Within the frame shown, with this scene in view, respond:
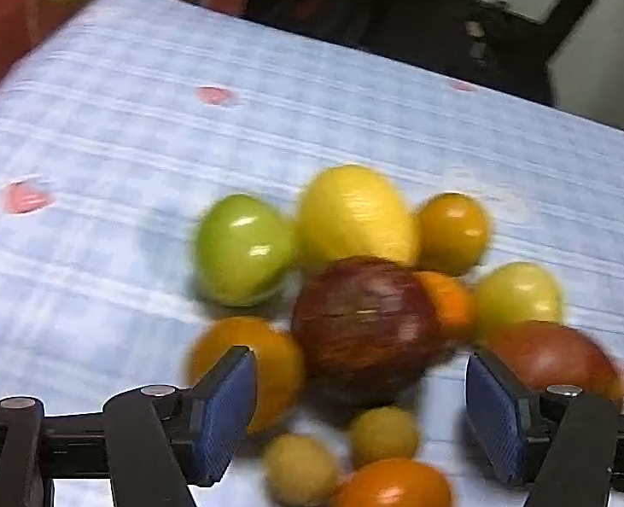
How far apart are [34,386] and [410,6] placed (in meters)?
1.018

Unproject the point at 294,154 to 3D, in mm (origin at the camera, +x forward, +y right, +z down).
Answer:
(350, -10, -54)

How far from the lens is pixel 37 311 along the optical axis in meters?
0.232

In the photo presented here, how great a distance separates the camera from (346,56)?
1.519ft

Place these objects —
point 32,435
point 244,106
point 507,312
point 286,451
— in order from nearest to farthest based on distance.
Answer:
point 32,435 < point 286,451 < point 507,312 < point 244,106

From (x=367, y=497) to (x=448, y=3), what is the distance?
37.83 inches

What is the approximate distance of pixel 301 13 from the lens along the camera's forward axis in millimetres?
1147

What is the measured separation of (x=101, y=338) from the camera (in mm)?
232

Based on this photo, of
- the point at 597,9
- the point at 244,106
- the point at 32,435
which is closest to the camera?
the point at 32,435

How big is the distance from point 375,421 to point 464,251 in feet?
0.348

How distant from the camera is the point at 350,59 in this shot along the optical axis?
0.462 m

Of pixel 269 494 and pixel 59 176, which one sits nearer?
pixel 269 494

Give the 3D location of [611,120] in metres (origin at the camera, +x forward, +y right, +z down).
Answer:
(1.192, 0.614, -0.269)

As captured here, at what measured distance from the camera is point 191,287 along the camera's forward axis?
26.2 centimetres

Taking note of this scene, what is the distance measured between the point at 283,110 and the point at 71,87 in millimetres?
131

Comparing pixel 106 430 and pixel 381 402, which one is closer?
pixel 106 430

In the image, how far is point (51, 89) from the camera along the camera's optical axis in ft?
1.137

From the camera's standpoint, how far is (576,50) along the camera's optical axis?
1.152 metres

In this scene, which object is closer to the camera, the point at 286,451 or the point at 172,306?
the point at 286,451

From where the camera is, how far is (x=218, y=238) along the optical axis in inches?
9.45

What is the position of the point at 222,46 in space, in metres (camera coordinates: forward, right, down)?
(0.432, -0.065, -0.145)

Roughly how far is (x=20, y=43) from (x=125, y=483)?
0.810m

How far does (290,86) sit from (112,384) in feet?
0.831
